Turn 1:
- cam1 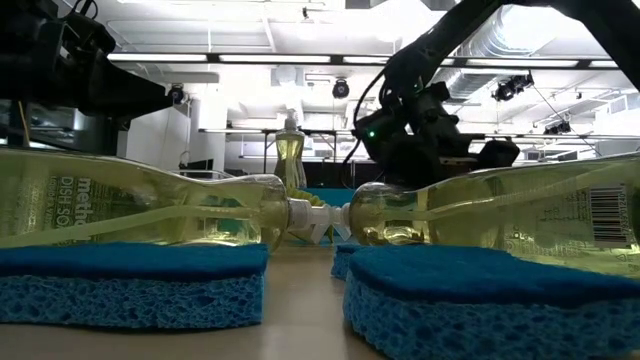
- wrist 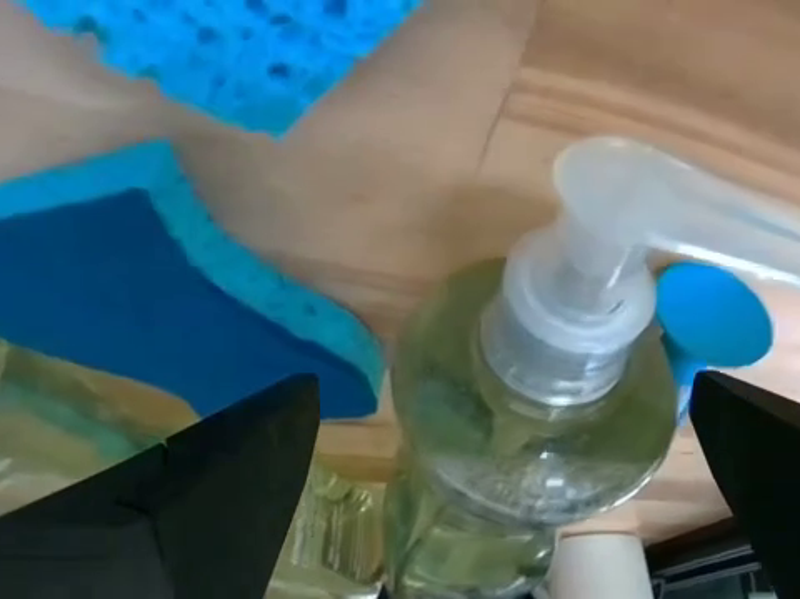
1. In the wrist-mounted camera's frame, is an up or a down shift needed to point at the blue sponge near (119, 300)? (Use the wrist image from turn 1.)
up
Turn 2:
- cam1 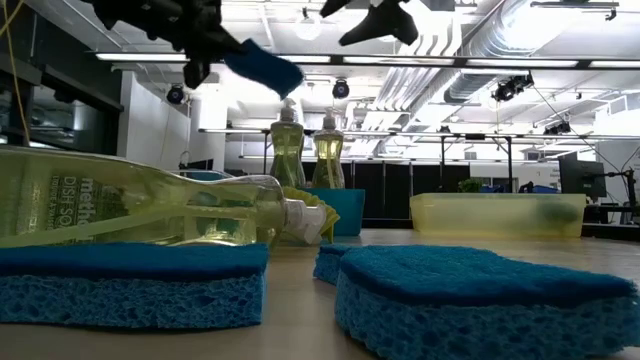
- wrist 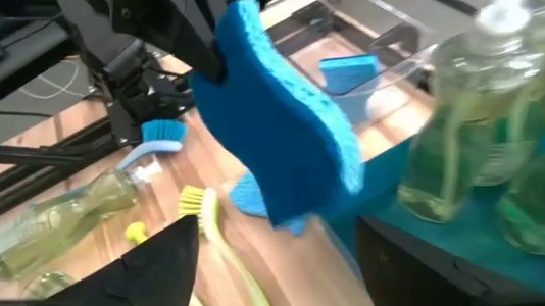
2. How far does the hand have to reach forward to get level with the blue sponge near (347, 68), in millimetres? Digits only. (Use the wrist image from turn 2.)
313
